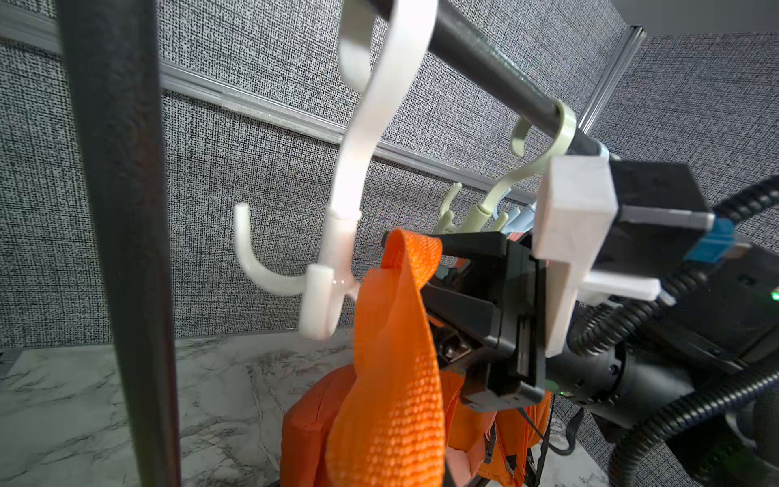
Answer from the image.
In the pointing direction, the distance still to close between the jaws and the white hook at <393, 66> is 2.3 cm.
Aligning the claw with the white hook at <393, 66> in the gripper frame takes 0.1 cm left and 9.6 cm up.
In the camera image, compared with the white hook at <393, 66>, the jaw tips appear lower.
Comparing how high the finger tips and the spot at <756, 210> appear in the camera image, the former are lower.
